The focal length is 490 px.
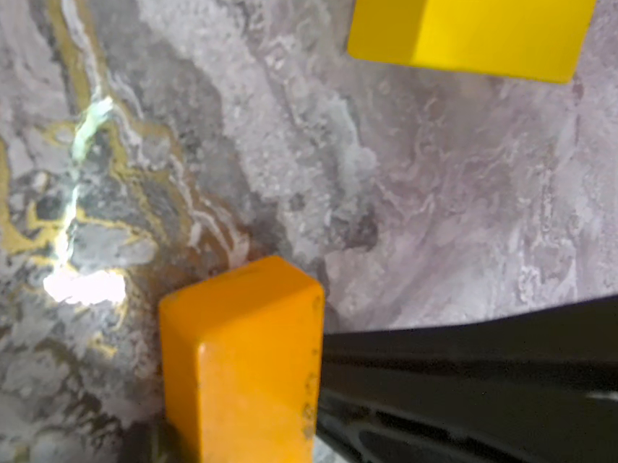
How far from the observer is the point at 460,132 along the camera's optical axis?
139 mm

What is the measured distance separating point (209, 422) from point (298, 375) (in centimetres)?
2.0

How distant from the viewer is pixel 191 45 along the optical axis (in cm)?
7.4

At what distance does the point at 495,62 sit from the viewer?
108mm

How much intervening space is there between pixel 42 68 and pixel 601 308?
102 millimetres

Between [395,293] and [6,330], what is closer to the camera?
[6,330]

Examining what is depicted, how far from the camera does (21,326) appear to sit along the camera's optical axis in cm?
6.9

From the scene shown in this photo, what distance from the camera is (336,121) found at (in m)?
0.105

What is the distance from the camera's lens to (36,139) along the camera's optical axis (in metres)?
0.061

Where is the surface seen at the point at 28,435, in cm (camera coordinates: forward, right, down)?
(7.7, -4.7, 3.3)

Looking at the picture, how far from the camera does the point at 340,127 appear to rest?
0.107 meters

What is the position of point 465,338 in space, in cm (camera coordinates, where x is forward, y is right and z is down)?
(10.8, 2.7, 1.8)

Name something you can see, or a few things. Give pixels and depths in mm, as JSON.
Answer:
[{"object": "orange block", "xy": [243, 422], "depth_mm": 92}]

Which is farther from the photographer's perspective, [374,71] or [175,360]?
[374,71]

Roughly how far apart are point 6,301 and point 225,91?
48 mm

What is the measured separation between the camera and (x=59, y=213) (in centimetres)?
6.7
